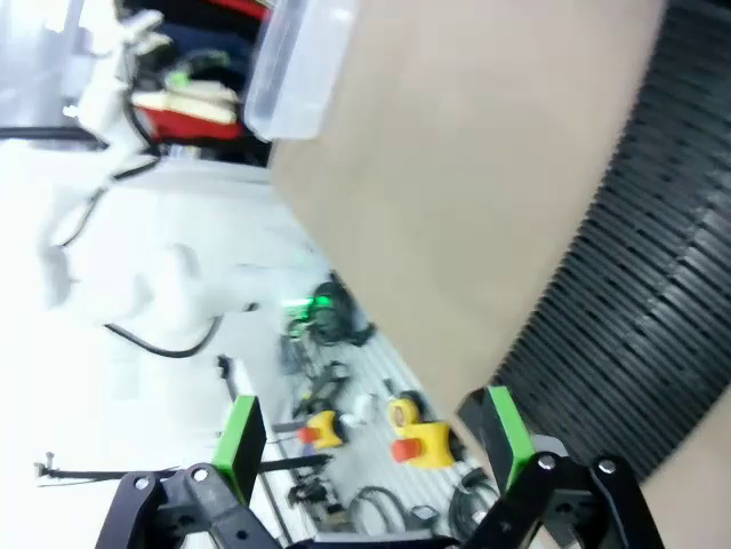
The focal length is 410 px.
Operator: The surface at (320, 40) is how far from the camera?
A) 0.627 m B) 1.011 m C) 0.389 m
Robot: A
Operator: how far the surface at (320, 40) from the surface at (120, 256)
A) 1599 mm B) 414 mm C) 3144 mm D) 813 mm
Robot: A
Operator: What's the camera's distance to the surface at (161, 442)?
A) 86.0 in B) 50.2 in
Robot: A
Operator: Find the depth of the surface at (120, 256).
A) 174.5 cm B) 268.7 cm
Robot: A
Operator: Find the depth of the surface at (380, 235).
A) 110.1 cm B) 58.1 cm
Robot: B
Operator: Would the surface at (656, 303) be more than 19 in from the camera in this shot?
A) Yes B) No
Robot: B
